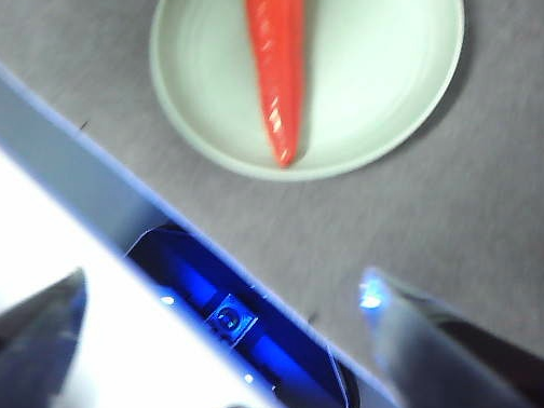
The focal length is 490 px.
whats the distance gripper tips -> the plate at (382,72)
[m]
about 0.235 m
